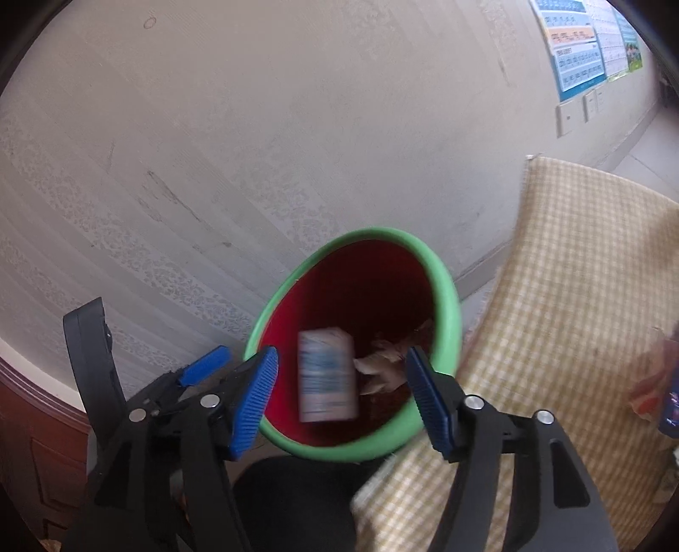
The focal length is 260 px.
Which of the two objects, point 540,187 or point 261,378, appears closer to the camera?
point 261,378

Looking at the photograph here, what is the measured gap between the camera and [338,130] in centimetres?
32.6

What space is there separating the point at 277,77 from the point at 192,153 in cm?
15.4

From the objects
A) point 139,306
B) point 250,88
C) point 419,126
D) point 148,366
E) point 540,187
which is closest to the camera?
point 540,187

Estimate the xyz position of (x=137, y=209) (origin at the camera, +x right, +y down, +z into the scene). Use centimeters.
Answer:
(-31.5, -11.8, 30.4)

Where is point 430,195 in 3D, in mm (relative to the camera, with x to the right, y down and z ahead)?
(168, -168, 444)

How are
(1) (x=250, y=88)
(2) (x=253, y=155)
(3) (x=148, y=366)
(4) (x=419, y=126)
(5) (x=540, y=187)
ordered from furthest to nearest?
(3) (x=148, y=366), (4) (x=419, y=126), (2) (x=253, y=155), (1) (x=250, y=88), (5) (x=540, y=187)

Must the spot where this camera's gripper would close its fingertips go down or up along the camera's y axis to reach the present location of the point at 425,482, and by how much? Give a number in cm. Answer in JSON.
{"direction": "down", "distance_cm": 11.3}

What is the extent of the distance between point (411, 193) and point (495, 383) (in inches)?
14.12

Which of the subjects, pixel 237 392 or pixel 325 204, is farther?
pixel 325 204

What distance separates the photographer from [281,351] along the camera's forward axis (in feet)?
1.118

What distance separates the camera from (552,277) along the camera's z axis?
6.87 inches

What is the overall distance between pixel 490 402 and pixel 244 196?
0.393 metres

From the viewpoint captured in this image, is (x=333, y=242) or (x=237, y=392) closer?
(x=237, y=392)

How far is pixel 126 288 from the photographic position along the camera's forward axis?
0.385 m

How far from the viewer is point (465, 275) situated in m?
0.641

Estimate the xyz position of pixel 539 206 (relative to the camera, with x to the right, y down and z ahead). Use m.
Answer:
(0.216, -0.086, 0.211)

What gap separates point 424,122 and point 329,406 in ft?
1.399

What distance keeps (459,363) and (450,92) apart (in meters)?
0.402

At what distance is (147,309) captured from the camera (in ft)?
1.431

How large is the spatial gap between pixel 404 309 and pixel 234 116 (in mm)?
366

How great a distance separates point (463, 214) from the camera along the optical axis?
1.626 feet

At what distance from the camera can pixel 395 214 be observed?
0.456 metres

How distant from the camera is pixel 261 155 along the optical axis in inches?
12.65

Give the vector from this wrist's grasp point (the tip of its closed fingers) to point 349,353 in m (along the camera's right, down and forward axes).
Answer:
(0.011, 0.045, 0.182)

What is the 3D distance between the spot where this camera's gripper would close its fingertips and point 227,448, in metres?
0.080

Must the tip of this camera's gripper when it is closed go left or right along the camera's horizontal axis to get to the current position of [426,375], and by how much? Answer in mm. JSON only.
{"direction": "right", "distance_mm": 31}
